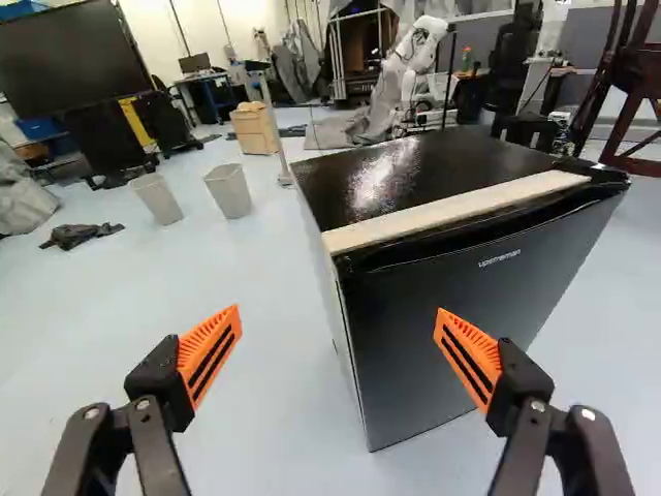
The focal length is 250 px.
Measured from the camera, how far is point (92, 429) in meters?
0.090

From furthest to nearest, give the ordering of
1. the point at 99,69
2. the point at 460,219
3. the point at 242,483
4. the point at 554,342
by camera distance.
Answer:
the point at 99,69 → the point at 554,342 → the point at 242,483 → the point at 460,219

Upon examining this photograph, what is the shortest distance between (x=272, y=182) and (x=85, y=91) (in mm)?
2259

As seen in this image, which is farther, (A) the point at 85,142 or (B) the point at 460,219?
(A) the point at 85,142

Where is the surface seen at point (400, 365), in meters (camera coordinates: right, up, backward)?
(0.115, -0.210, -0.481)

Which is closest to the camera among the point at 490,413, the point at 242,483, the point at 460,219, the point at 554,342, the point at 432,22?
the point at 490,413

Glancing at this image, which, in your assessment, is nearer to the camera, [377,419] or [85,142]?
[377,419]

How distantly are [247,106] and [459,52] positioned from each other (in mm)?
2522

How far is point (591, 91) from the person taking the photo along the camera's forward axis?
70.29 inches

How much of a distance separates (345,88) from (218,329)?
20.586 ft

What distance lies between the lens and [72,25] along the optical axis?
2298 millimetres

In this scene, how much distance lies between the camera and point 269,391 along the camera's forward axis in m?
0.971

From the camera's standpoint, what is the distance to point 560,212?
1.163ft

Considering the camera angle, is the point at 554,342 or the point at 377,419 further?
the point at 554,342

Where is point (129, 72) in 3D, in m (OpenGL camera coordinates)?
(-2.314, 2.019, -2.612)

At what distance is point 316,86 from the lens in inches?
265.08

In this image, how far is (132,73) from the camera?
103.38 inches

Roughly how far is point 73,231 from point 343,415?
9.386ft

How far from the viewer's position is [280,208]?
7.213 feet

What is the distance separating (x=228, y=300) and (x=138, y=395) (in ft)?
4.652

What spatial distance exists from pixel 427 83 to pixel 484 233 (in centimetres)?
268.0

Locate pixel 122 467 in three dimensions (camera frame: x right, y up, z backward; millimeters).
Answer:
(-756, -726, -815)

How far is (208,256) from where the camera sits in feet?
5.759
